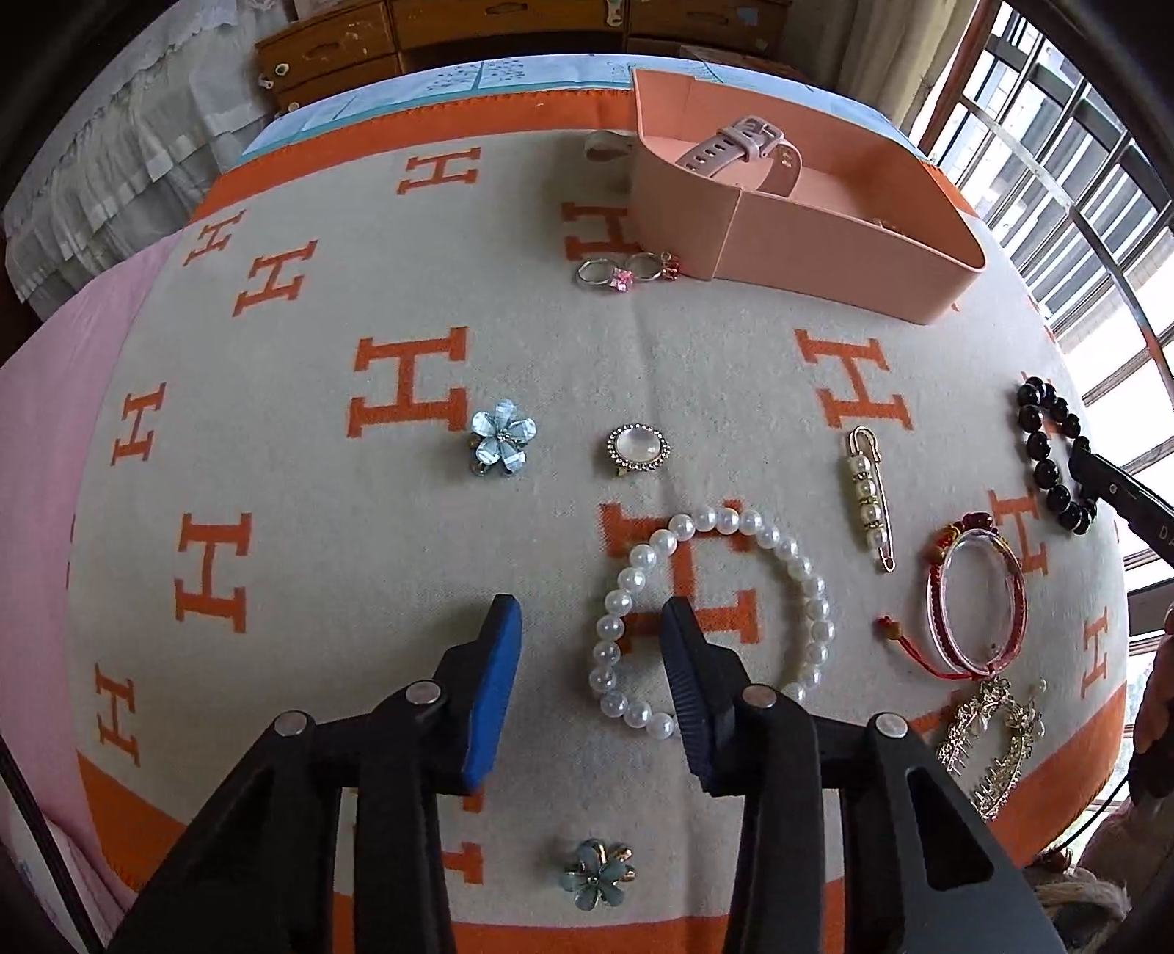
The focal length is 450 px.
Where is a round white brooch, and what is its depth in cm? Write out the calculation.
Pixel: (637, 450)
Opposite edges: (607, 450), (668, 445)
Size in pixels = √((668 − 607)² + (450 − 445)²) = 61 px
Physical size ≈ 1.9 cm
Distance from the camera = focal length × physical size ÷ size in pixels = 450 × 1.9 ÷ 61 = 14.0 cm
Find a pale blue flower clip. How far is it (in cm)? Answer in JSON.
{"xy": [501, 439], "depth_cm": 13.0}
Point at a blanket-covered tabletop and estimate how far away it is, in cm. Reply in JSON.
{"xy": [309, 558], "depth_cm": 13.0}
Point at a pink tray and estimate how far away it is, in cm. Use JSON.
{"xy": [844, 250], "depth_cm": 13.6}
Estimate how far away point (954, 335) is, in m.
0.165
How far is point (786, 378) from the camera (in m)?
0.151
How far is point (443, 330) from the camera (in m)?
0.156
